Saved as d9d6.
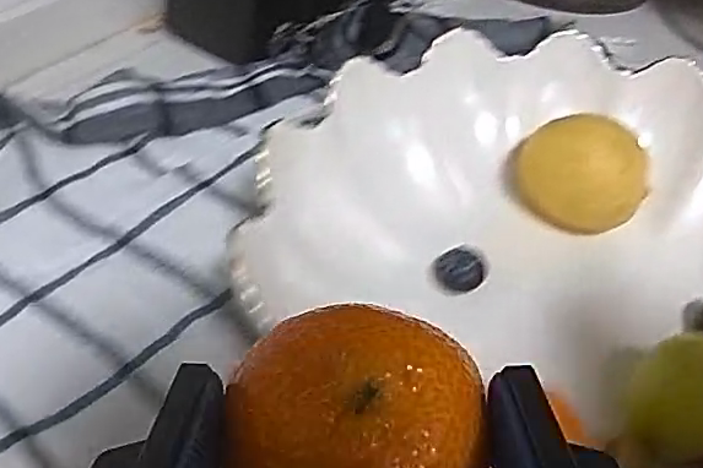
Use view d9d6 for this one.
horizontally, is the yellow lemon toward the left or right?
Right.
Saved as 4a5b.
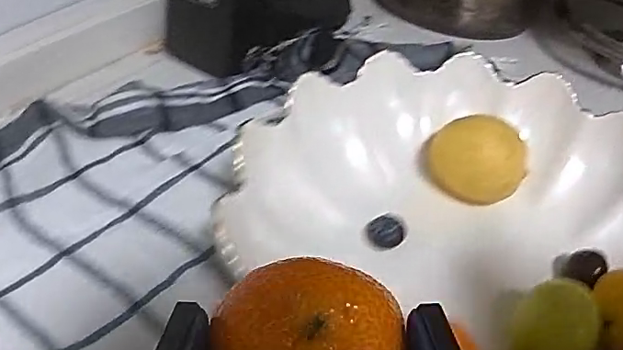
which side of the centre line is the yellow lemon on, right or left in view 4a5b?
Right.
